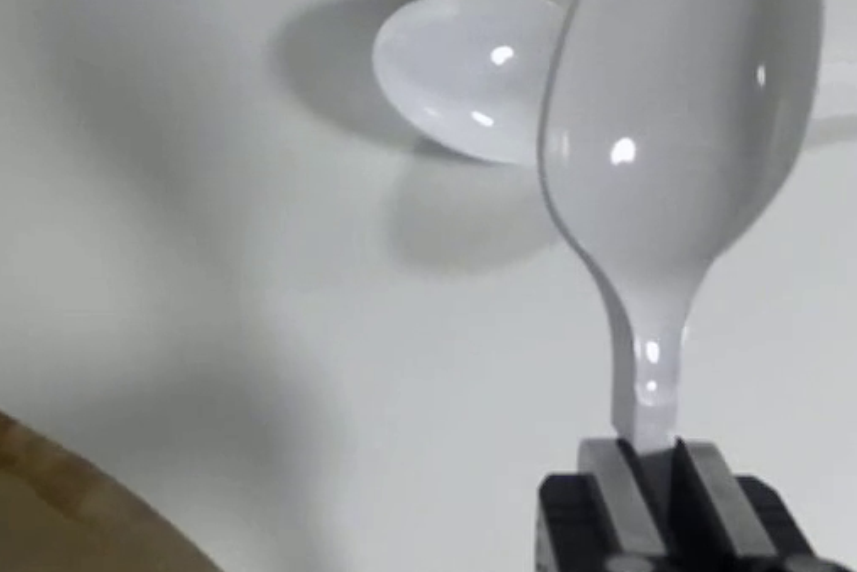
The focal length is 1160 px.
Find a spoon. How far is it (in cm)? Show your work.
Position in the image: (692, 31)
Endpoints: (548, 86), (779, 187)
Span in the image = sqrt((779 - 548)^2 + (187 - 86)^2) = 252 px
Physical span: about 3.6 cm
Distance = focal length * physical span / span in the image = 1160 * 3.6 / 252 = 16.6 cm
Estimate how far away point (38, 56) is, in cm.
22.2
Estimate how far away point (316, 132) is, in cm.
23.1
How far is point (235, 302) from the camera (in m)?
0.222
